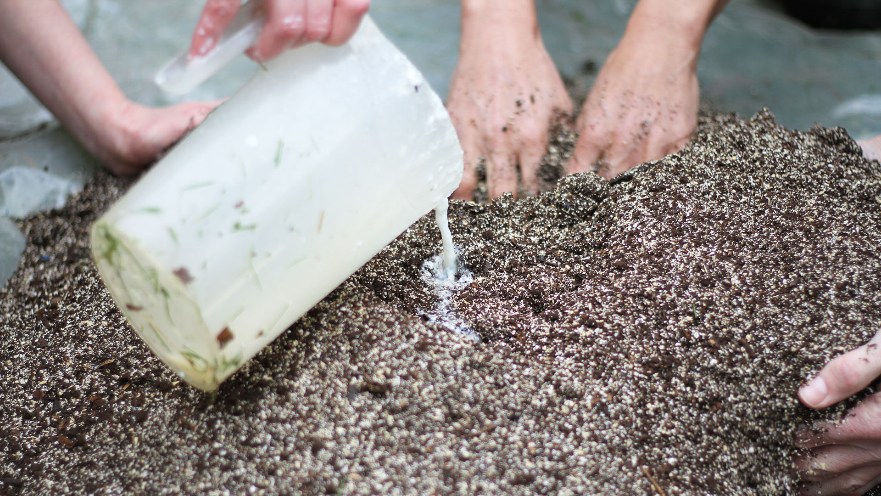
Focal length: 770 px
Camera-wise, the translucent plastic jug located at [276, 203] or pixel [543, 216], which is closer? translucent plastic jug located at [276, 203]
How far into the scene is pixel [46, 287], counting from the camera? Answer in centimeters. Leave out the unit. 63.2
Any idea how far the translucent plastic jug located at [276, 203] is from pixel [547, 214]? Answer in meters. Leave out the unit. 0.249
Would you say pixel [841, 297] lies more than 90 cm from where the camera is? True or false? false
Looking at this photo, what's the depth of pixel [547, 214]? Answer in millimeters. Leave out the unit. 611
